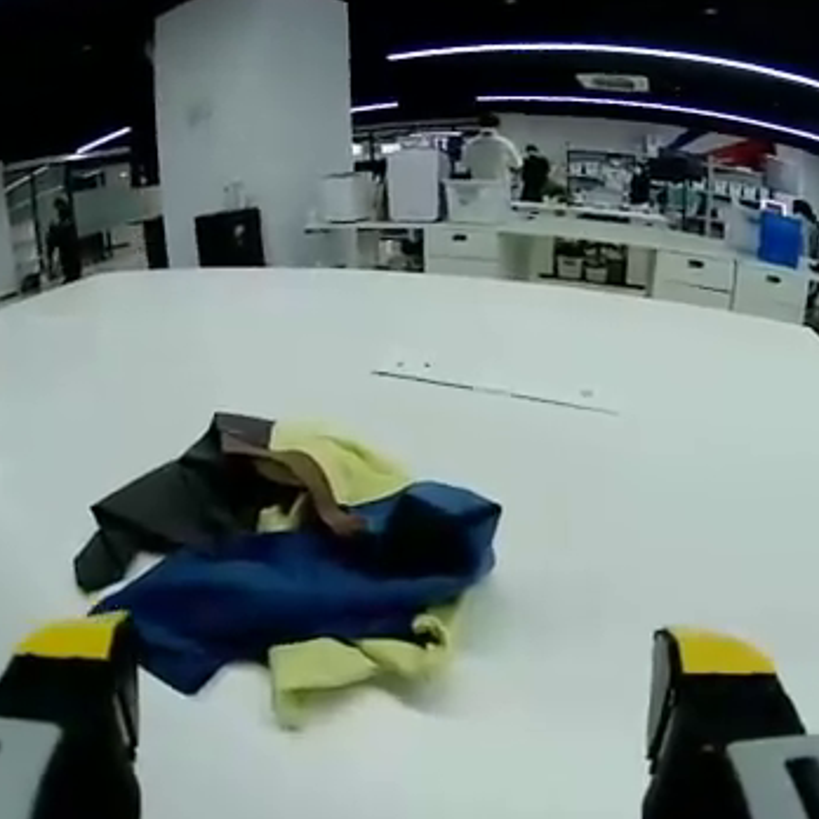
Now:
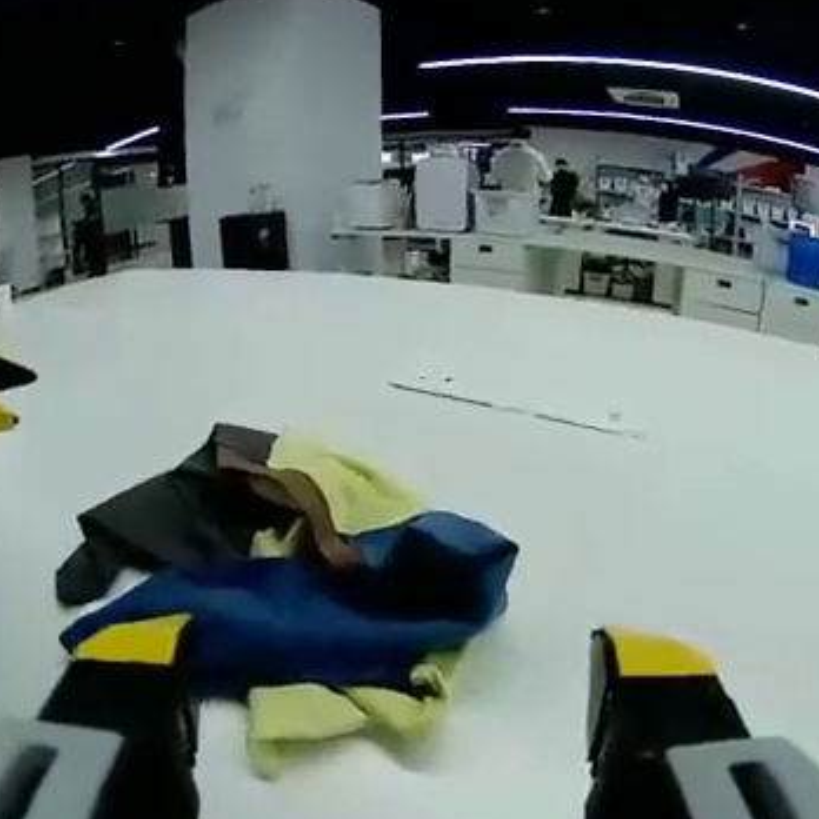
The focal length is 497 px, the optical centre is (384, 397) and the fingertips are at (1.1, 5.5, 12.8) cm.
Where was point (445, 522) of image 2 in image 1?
[435, 489]
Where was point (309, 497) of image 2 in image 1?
[310, 475]
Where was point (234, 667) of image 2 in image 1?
[250, 631]
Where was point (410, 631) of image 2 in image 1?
[409, 588]
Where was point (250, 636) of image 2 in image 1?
[262, 603]
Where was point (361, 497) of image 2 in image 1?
[357, 473]
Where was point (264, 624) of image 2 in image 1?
[276, 591]
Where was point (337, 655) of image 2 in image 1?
[346, 612]
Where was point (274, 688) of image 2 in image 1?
[292, 645]
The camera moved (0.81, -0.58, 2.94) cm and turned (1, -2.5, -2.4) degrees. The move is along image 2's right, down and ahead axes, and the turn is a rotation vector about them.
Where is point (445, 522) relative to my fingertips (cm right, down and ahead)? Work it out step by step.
In image 1: (435, 489)
Lens distortion: too large to triangulate
Estimated depth ≈ 24.6 cm
Right of the camera = (x - centre x) * depth / focal length = (445 - 384) * 24.6 / 497 = 3.0 cm
Down from the camera = (y - centre y) * depth / focal length = (522 - 397) * 24.6 / 497 = 6.2 cm
From the fingertips = (right, down, depth) - fingertips = (3.0, 6.2, 24.6) - (1.1, 5.5, 12.8) = (1.9, 0.7, 11.8) cm
If I closed now, would that point be between the fingertips? no
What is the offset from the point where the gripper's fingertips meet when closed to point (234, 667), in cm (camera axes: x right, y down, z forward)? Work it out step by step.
In image 1: (250, 631)
Lens distortion: too large to triangulate
Estimated depth ≈ 20.8 cm
Right of the camera ≈ -7.3 cm
Down from the camera ≈ 13.1 cm
From the fingertips = (right, down, depth) - fingertips = (-7.3, 13.1, 20.8) - (1.1, 5.5, 12.8) = (-8.4, 7.6, 8.0) cm
If I closed now, would that point be between the fingertips? no
